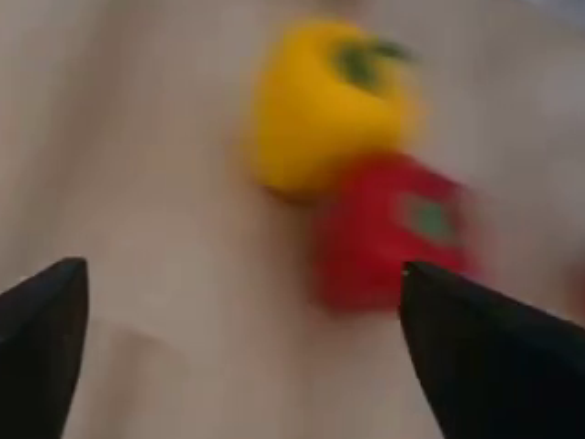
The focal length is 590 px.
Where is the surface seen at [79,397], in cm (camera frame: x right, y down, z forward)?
(-8.1, 6.8, 21.8)

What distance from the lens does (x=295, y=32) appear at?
258 millimetres

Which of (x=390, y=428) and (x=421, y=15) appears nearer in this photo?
(x=390, y=428)

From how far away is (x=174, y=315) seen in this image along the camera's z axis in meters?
0.253

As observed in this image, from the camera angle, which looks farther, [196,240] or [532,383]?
[196,240]

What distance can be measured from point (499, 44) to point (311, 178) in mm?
289

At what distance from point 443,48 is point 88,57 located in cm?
27.3

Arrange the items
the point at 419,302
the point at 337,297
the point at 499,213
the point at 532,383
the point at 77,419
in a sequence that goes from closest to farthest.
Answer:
the point at 532,383 < the point at 419,302 < the point at 77,419 < the point at 337,297 < the point at 499,213

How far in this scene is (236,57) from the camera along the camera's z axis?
340 mm

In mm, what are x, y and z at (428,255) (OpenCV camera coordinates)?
(52, 14, 244)

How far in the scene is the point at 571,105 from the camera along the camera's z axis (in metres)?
0.502

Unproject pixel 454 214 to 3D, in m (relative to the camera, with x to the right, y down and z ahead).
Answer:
(0.066, -0.002, 0.262)

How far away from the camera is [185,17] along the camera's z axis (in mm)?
334

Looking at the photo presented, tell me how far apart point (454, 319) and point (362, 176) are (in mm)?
162

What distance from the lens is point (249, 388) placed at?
0.256 m

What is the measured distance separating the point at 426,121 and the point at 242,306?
0.199 metres

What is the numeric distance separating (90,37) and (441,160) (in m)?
0.227

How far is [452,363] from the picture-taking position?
0.095 meters

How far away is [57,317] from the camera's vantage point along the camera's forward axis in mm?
84

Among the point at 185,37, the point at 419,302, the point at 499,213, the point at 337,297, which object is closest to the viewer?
the point at 419,302

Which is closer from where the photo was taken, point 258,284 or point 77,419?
point 77,419

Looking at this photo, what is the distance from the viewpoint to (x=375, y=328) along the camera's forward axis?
30.5 cm

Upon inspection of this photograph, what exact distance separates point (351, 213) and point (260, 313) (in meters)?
0.067
